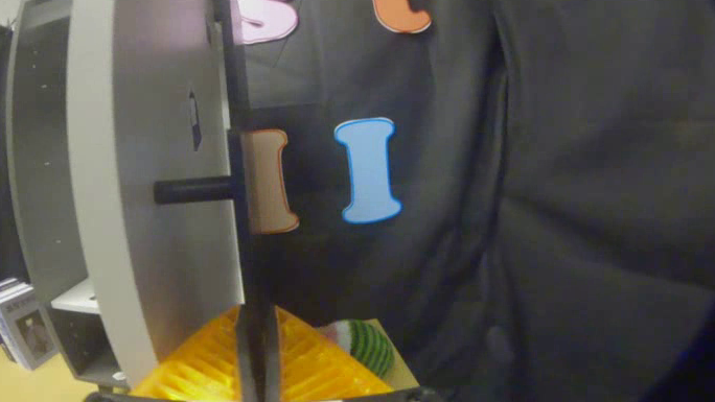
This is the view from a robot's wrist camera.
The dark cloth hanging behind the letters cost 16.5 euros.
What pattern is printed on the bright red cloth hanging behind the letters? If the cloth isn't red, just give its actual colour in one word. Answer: Black
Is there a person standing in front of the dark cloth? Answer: No, nobody is standing in front of the dark cloth.
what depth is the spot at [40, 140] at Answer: Approximately 357 millimeters.
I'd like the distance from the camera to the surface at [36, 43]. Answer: It's 287 millimeters away.
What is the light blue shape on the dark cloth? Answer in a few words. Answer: A cutout letter I
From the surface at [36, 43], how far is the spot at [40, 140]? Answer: Around 187 millimeters.
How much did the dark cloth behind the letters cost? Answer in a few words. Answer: 16.5 euros
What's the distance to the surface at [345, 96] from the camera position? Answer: About 875 millimeters from the camera.
